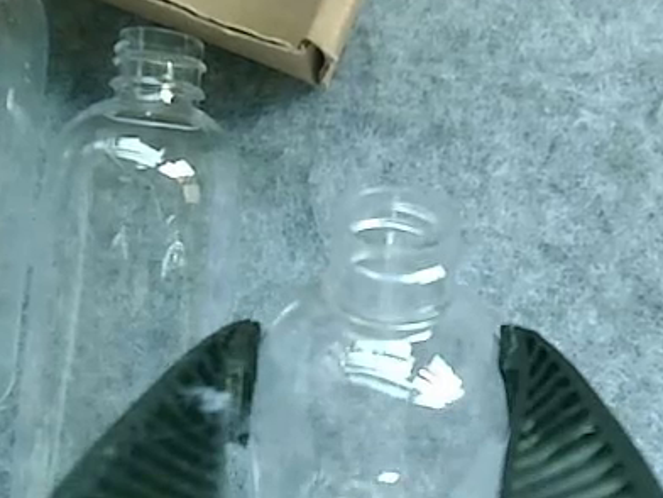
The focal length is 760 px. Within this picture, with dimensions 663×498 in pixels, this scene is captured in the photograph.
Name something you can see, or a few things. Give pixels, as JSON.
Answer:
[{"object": "clear plastic bottle", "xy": [383, 426]}]

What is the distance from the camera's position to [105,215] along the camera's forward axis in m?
0.19

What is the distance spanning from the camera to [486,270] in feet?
0.62

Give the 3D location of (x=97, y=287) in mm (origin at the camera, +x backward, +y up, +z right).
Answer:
(-190, -9, -56)

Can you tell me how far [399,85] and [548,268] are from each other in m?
0.06

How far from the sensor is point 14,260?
190 mm

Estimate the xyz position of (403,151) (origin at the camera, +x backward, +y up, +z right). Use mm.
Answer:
(-188, 24, 18)

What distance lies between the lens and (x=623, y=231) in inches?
7.39

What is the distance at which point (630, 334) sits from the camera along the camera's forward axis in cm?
18.9

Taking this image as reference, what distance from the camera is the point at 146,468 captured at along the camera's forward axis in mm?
94

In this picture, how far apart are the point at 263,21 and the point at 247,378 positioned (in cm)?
10.1

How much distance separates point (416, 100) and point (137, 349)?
91mm

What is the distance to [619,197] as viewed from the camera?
187mm

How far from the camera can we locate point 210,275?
189 mm
